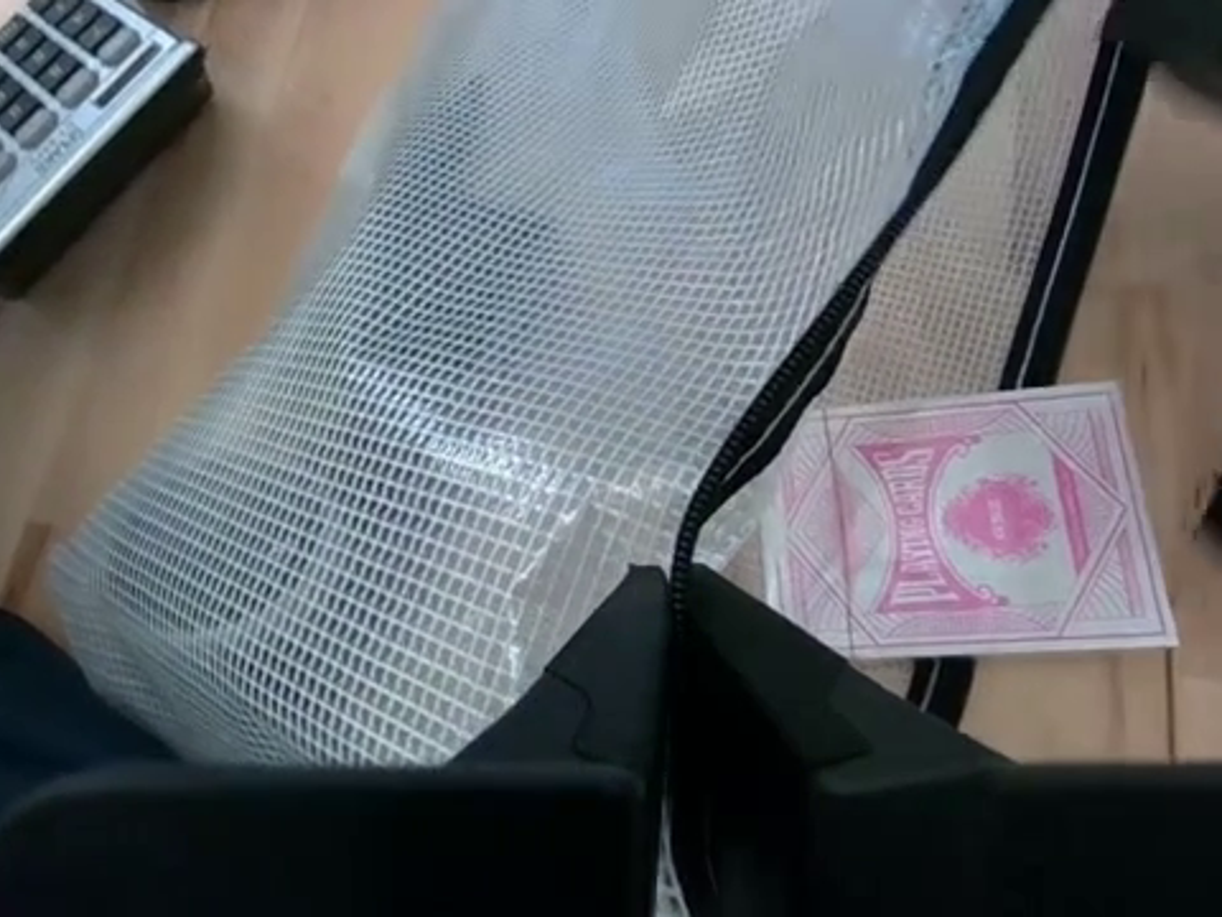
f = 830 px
Question: To slip past the grey calculator without contact, should the gripper travel along the left or right part of the frame?
Answer: right

Question: Which border of the frame, right or left, lies furthest from the pink card box @ 955,533?
Answer: left

